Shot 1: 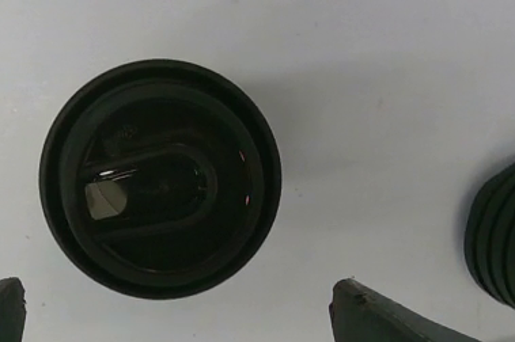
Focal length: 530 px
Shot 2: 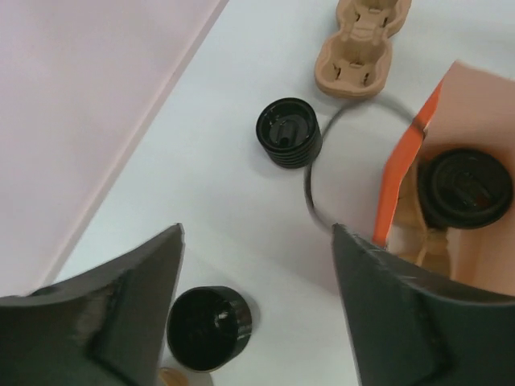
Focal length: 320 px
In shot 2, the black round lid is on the right.
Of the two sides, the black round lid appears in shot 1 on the left.
